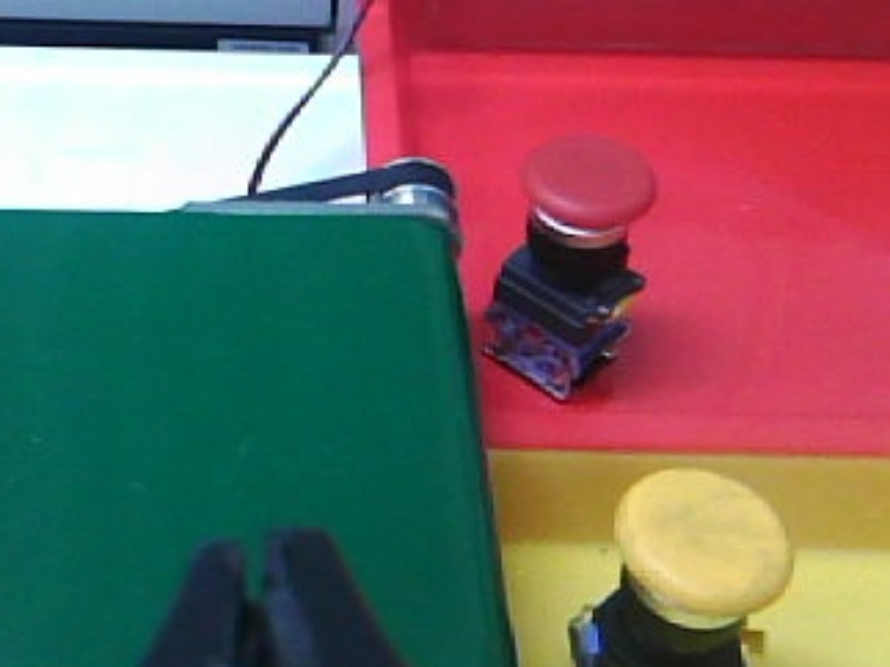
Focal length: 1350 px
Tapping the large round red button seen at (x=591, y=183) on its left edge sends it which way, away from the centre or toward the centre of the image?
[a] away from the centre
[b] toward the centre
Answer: [a] away from the centre
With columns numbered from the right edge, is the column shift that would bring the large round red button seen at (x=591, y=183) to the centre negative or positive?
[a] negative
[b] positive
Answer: [b] positive
